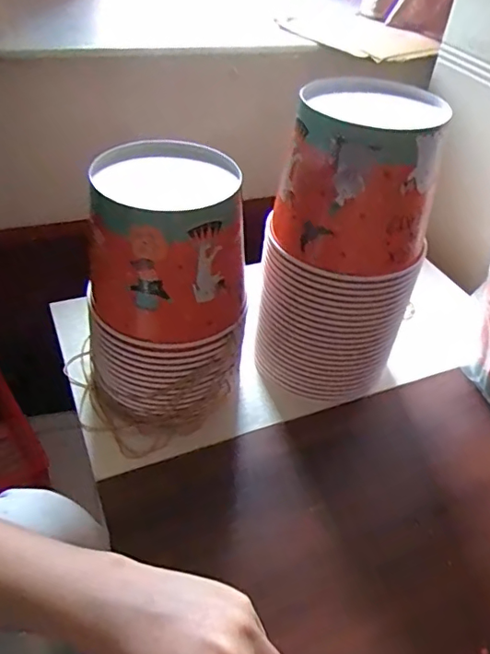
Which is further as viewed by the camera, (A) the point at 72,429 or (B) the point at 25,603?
(A) the point at 72,429

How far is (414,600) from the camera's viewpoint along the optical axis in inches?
17.54

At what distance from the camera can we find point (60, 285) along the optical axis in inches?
38.65

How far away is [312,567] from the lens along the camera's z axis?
0.46 meters

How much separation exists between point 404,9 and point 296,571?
1.08m

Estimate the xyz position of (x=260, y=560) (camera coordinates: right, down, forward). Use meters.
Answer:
(0.013, 0.206, 0.461)

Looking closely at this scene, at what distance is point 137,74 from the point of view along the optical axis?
2.619 ft

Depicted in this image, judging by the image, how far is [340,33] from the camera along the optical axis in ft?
3.73

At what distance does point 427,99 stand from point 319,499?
39.9 cm

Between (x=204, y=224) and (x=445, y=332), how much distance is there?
1.612ft

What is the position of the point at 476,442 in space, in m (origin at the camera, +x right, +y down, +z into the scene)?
(0.257, 0.128, 0.580)

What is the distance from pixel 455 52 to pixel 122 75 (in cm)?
56.1

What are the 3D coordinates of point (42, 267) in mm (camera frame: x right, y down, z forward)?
(-366, -108, 947)

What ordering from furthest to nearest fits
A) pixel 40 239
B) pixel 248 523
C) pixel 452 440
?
pixel 40 239, pixel 452 440, pixel 248 523

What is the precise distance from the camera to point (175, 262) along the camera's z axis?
43.2cm

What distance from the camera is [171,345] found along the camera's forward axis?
1.601ft

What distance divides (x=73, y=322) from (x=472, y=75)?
2.658 feet

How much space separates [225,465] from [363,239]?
25.9 centimetres

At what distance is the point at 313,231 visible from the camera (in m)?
0.48

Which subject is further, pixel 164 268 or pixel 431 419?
pixel 431 419

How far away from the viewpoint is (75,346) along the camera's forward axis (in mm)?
637

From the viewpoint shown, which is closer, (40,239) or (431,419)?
(431,419)

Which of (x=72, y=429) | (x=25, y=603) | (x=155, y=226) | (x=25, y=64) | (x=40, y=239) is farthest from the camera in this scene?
(x=72, y=429)
